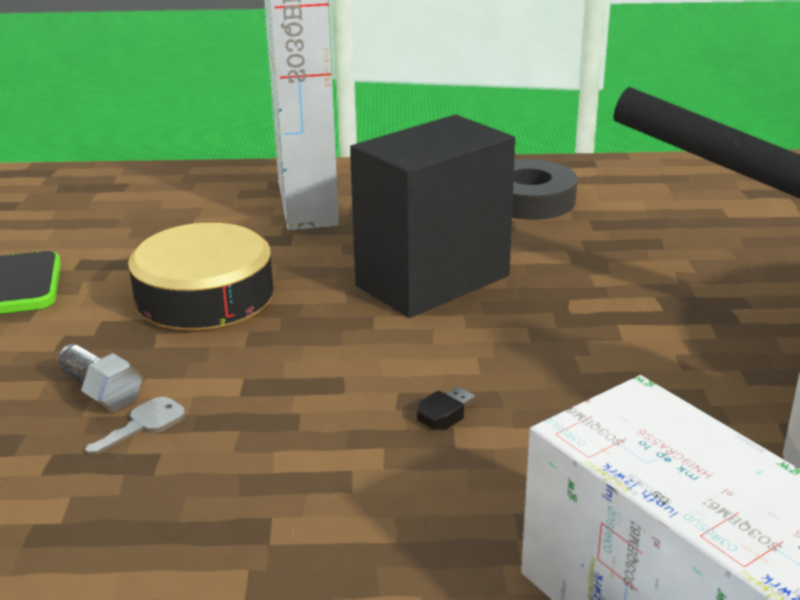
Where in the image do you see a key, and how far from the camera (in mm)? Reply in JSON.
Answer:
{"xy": [145, 420], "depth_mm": 526}

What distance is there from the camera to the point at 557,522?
398 millimetres

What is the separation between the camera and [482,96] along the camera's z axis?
3.569 m

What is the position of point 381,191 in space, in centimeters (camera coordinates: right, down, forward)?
(-1.1, -6.3, 59.6)

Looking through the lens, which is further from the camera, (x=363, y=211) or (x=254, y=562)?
(x=363, y=211)

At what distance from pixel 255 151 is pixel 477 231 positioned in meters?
2.595

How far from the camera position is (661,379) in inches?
21.92

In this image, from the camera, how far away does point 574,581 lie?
40.0 cm

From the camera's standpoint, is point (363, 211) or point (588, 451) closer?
point (588, 451)

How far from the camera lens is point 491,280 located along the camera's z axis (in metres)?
0.652

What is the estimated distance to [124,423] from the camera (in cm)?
52.9

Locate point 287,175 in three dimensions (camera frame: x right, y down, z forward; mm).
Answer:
(-77, -85, 706)

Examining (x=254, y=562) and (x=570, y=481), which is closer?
(x=570, y=481)

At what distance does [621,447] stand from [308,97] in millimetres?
382

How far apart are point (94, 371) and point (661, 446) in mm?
294

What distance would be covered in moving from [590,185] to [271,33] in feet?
0.888

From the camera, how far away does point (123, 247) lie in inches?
27.83

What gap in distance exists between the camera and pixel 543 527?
0.407 meters
